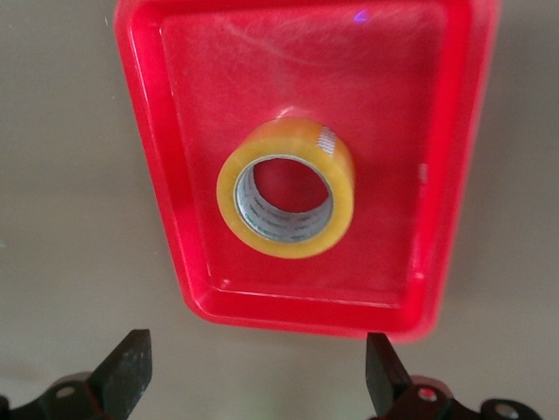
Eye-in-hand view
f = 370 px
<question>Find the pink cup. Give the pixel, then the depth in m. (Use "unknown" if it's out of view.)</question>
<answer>unknown</answer>
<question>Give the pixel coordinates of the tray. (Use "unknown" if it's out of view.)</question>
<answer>column 388, row 93</answer>
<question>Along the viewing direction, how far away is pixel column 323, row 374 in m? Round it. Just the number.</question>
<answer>0.47</answer>
